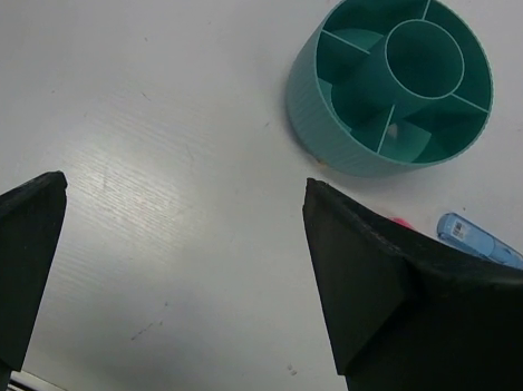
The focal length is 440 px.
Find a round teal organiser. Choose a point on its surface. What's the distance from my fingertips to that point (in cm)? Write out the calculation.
Where the fingertips would meet: pixel (181, 186), depth ≈ 14.9 cm
Round teal organiser: pixel (389, 88), depth ≈ 32.0 cm
Ahead = object depth − fingertip depth = 32.0 − 14.9 = 17.1 cm
Right of the fingertips ≈ 14.6 cm
Down from the fingertips ≈ -5.3 cm
Total distance = √(ahead² + right² + down²) = √(17.1² + 14.6² + (-5.3)²) = 23.1 cm
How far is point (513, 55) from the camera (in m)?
0.466
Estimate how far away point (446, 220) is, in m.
0.400
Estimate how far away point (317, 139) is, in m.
0.371
